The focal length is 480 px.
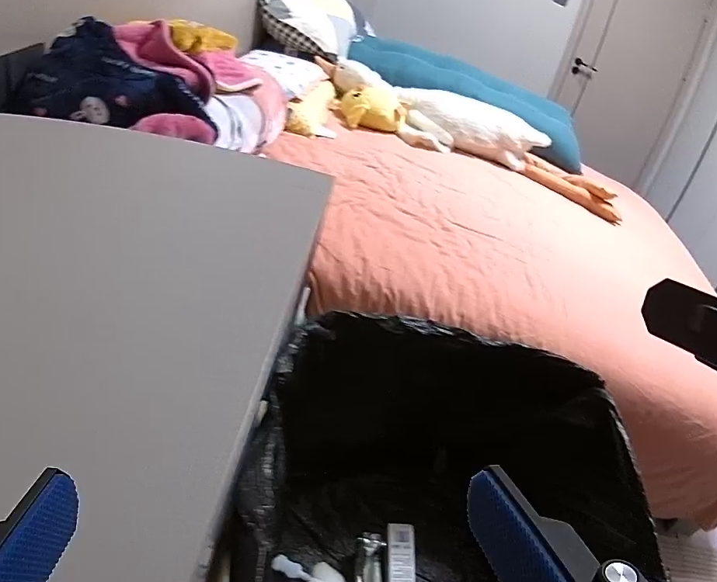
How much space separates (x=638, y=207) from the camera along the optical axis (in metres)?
1.851

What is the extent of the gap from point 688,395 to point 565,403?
75.8cm

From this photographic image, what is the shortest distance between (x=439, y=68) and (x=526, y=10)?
123.4cm

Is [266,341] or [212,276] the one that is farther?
[212,276]

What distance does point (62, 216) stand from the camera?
0.278m

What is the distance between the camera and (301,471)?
1.552 ft

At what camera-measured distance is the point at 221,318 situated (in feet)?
0.812

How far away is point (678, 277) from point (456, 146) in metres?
0.872

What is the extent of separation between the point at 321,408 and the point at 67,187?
0.295m

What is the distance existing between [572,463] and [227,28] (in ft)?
4.828

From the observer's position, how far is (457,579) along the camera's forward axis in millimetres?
448

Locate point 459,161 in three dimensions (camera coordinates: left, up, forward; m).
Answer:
(-0.321, 0.404, 1.440)

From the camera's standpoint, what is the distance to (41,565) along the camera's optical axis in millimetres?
71

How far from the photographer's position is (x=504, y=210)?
4.083ft

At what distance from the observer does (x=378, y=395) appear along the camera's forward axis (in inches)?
17.85

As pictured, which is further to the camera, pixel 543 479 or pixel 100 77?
pixel 100 77

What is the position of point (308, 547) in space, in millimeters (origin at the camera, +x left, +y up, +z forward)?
(45, -259, 435)

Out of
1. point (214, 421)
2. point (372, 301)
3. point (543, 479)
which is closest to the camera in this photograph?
point (214, 421)

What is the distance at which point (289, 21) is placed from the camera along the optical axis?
61.81 inches

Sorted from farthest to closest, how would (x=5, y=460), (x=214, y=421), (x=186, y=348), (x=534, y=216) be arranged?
(x=534, y=216)
(x=186, y=348)
(x=214, y=421)
(x=5, y=460)

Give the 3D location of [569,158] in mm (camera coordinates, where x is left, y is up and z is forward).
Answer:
(-863, 545, 1757)

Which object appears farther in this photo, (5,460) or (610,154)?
(610,154)

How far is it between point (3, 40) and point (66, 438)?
0.615 meters
